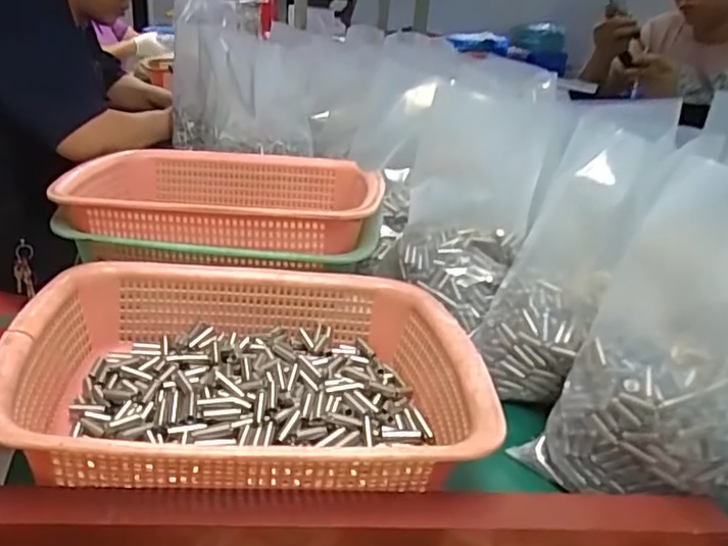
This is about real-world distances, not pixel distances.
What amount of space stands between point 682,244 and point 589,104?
0.187 meters

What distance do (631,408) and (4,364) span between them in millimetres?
360

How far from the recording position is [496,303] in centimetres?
50.5

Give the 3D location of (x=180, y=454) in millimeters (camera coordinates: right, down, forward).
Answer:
(-91, 90, 287)

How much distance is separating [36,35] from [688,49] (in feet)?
4.404

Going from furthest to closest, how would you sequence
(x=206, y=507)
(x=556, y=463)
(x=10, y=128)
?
(x=10, y=128) → (x=556, y=463) → (x=206, y=507)

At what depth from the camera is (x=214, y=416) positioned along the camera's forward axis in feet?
1.234

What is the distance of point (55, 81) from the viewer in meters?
0.999

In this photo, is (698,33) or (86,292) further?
(698,33)

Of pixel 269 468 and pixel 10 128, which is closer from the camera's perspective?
pixel 269 468

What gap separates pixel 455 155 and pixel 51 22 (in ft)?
2.674

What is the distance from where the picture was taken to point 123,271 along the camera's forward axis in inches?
17.95

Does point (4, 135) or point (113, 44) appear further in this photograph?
point (113, 44)

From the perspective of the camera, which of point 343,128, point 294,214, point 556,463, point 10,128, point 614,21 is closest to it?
point 556,463

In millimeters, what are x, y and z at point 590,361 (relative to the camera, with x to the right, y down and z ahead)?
(141, 57, 406)

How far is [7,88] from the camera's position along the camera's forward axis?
0.988 metres

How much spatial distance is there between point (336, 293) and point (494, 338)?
129 mm

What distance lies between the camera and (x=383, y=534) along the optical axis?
13.16 inches

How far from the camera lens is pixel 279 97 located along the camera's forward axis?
2.881 feet

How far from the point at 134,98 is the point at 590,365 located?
1.257 metres

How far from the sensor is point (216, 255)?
19.61 inches

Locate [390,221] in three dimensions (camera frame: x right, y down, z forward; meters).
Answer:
(0.026, -0.054, 0.662)

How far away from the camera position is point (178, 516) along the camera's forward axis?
298mm
